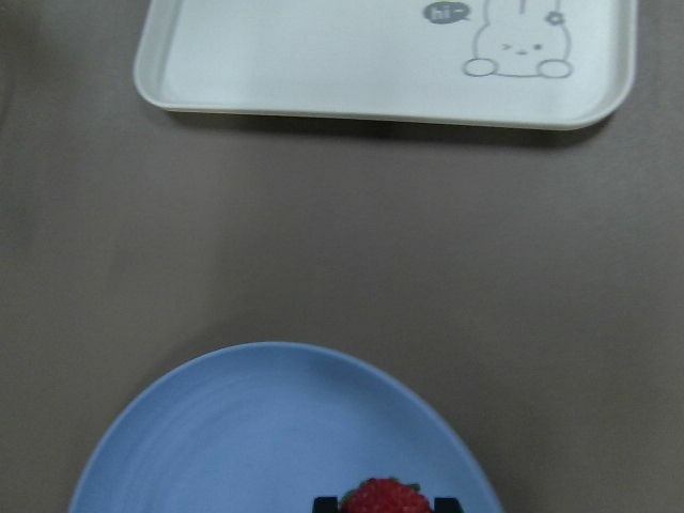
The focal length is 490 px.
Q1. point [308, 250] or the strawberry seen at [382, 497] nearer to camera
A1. strawberry seen at [382, 497]

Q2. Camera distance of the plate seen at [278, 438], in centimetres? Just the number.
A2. 26.4

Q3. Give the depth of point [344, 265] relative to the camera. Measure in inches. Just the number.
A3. 11.1

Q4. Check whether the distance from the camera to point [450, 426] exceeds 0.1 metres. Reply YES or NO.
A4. YES

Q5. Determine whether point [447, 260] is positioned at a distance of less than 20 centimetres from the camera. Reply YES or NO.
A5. NO

